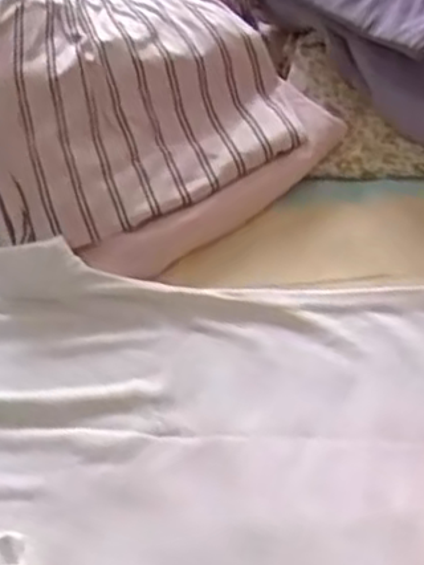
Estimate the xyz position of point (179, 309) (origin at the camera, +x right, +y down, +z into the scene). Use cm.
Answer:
(-2.3, 1.9, 61.5)

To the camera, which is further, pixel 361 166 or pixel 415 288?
pixel 361 166

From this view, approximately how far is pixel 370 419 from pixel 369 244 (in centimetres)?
13.3

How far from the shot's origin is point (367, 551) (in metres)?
0.504

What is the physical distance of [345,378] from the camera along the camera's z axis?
1.860ft

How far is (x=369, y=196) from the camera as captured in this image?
0.652 metres

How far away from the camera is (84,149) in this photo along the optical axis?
64.2 centimetres

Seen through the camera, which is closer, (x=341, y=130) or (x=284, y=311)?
(x=284, y=311)

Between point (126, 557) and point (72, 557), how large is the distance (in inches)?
1.34

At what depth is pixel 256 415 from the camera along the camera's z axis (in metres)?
0.563

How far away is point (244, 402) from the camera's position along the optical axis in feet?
1.871

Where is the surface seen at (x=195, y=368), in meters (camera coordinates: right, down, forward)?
(-0.011, 0.059, 0.592)

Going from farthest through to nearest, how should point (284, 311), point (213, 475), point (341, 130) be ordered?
1. point (341, 130)
2. point (284, 311)
3. point (213, 475)

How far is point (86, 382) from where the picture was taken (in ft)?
1.967

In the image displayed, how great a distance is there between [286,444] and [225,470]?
0.138 feet

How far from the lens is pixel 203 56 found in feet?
2.220

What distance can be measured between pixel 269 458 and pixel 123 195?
22.5 centimetres

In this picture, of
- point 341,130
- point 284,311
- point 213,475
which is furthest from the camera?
point 341,130

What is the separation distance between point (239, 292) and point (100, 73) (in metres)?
0.202

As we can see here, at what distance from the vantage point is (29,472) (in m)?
0.568

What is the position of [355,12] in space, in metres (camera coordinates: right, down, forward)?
(0.111, -0.208, 0.644)

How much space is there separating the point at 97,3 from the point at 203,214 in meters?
0.203

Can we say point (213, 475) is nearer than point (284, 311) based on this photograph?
Yes
